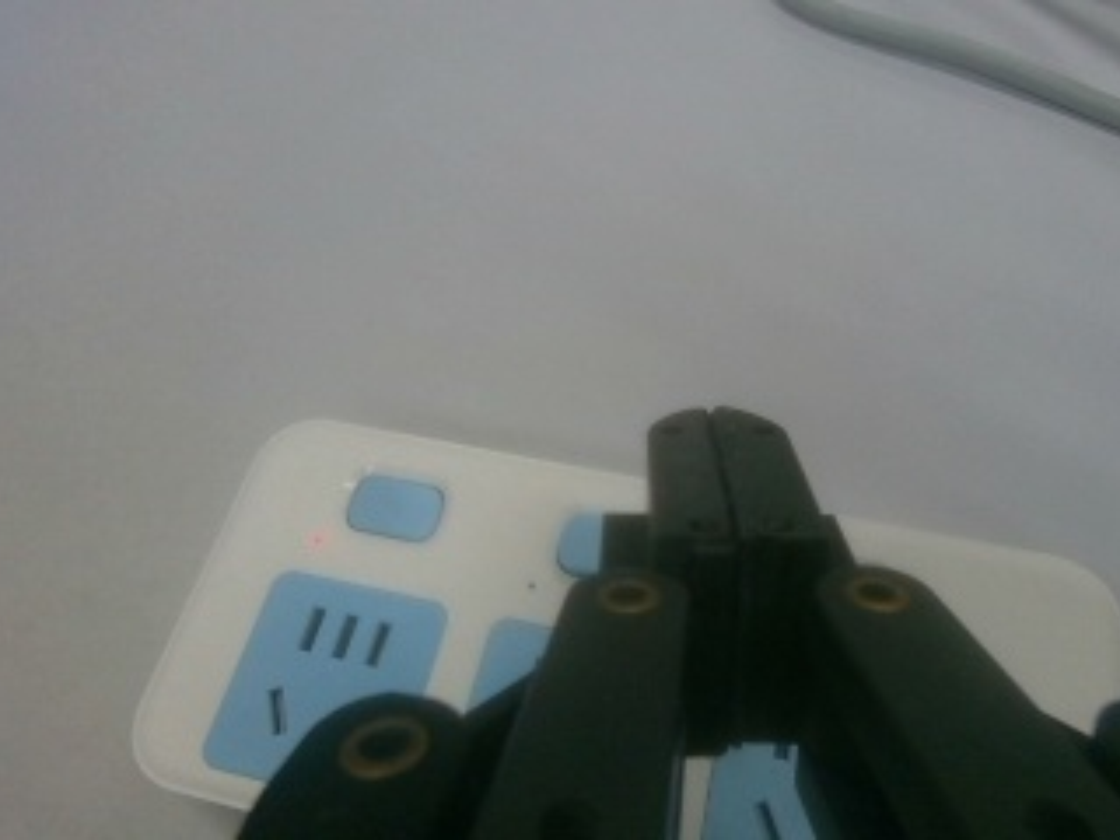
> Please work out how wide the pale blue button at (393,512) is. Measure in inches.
0.4 inches.
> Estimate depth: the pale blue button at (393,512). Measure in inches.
5.6 inches.
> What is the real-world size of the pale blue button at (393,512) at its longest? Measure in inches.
0.7 inches.
